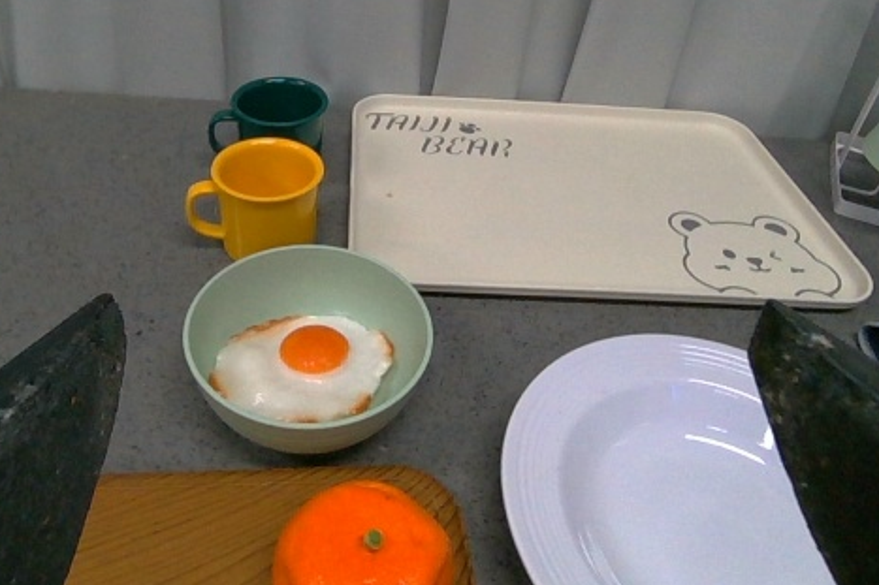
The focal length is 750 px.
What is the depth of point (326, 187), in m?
0.624
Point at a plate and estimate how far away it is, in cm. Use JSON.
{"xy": [479, 194], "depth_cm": 62.0}
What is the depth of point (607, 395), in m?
0.418
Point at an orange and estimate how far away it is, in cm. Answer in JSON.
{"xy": [360, 552], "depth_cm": 28.7}
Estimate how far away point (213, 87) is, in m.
0.732
